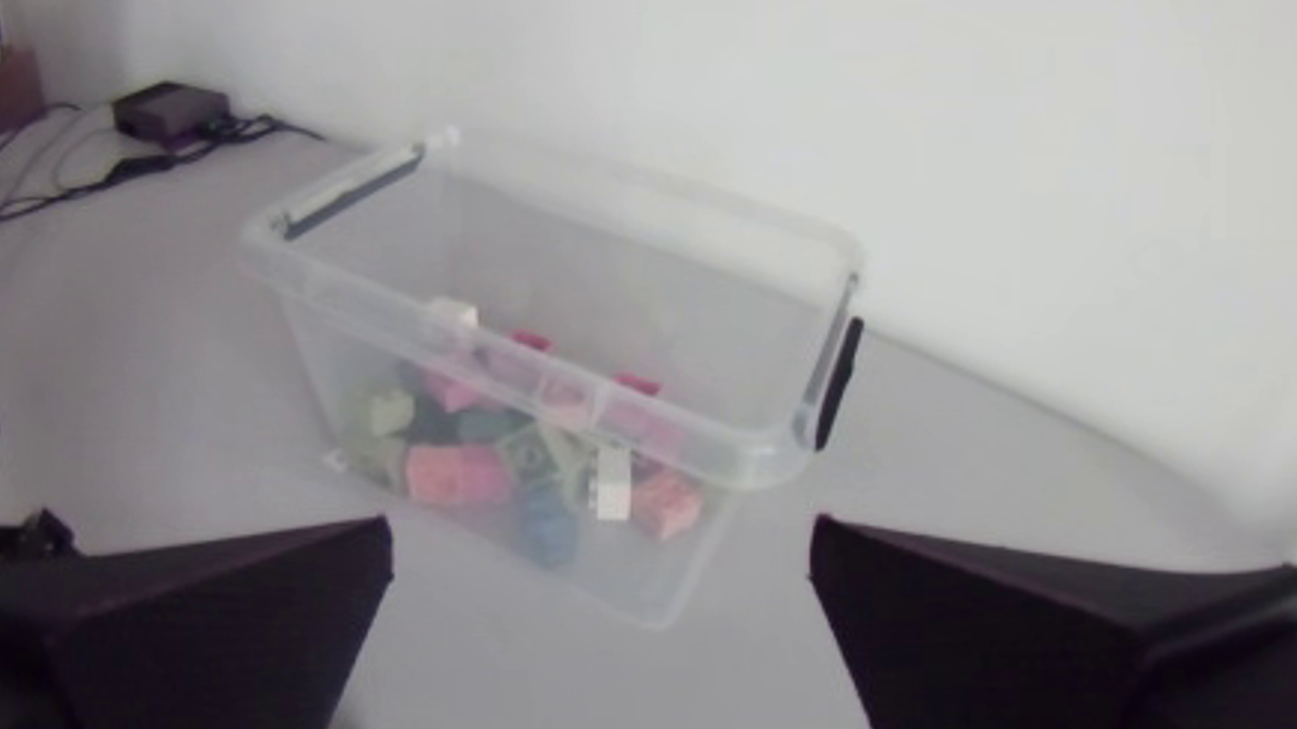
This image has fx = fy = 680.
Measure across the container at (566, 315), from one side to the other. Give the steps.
Physical size ≈ 22.2 cm
Edges: (466, 523), (592, 162)
Size in the image = √((592 - 466)² + (523 - 162)²) = 382 px
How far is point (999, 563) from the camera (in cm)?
6.2
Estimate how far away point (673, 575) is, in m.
0.309
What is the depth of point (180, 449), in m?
0.410
